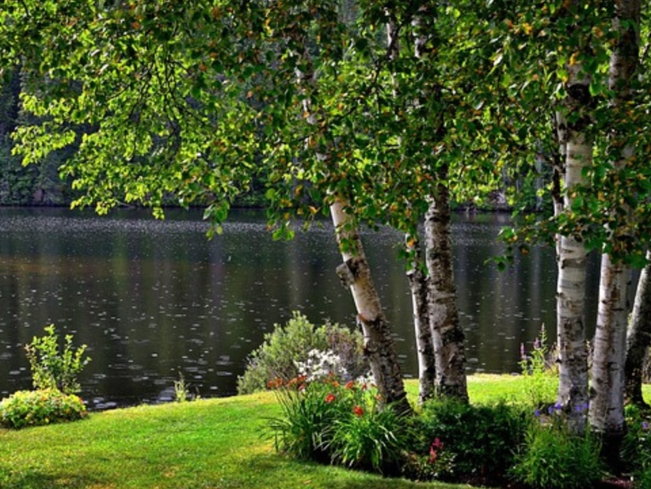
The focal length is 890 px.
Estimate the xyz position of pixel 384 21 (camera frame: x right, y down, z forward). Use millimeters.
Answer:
(390, -1464, 5841)

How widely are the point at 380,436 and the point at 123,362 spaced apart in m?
18.0

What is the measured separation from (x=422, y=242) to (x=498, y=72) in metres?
55.5

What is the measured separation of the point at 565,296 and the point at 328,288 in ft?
107

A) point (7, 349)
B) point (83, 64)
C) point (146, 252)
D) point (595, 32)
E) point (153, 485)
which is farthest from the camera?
point (146, 252)

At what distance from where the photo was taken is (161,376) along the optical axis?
964 inches

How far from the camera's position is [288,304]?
120 feet

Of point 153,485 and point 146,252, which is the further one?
point 146,252

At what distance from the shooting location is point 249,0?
599 cm

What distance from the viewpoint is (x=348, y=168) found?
20.3 ft

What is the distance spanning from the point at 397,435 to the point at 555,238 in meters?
3.85

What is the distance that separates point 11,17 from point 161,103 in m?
1.72

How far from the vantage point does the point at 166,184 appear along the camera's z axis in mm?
8503

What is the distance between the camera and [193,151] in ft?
27.7

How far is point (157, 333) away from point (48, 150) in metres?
19.8

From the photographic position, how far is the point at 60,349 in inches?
1085

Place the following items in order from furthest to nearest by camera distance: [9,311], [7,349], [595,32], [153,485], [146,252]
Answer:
[146,252], [9,311], [7,349], [153,485], [595,32]

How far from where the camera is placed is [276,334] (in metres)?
20.6

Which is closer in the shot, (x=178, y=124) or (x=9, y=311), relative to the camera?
(x=178, y=124)

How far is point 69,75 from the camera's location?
7754 millimetres

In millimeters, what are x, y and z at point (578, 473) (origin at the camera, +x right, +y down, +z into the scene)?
(2387, 2158, 8416)

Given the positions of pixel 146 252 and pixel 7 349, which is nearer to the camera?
pixel 7 349

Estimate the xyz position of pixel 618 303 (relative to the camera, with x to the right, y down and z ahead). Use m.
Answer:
(2.75, 0.56, 8.40)
